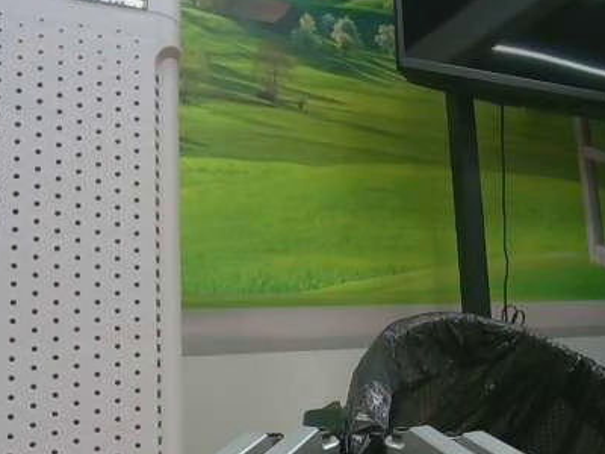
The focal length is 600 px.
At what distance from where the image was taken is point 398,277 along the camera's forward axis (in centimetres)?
122.8

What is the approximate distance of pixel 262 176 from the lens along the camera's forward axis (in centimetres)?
118.4

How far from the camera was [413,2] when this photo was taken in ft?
3.451

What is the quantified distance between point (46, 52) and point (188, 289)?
0.583 metres

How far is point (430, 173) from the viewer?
1.311 meters

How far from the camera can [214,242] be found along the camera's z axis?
3.682 feet

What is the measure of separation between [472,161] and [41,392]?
917 mm

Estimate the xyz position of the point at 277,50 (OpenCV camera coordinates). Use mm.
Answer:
(-50, -356, 1258)

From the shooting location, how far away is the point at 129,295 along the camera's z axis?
545 millimetres

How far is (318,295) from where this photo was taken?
1.164m

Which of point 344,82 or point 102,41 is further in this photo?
point 344,82

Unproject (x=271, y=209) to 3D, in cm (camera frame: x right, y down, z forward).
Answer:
(-6.0, -3.1, 117.4)

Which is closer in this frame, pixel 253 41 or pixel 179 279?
pixel 179 279

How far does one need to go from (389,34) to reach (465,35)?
1.000 feet

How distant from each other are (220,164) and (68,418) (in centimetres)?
71.8

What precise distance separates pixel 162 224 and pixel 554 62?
0.897 metres

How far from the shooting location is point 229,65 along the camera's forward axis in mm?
1216

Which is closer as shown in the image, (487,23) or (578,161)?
(487,23)

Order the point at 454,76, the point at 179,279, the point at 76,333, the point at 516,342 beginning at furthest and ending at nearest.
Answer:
the point at 454,76
the point at 179,279
the point at 76,333
the point at 516,342

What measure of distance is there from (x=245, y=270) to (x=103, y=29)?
604 millimetres

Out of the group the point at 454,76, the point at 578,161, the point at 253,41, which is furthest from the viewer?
the point at 578,161

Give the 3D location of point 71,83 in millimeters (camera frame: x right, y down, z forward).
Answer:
(-213, -131, 573)

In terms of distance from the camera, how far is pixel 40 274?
525 mm
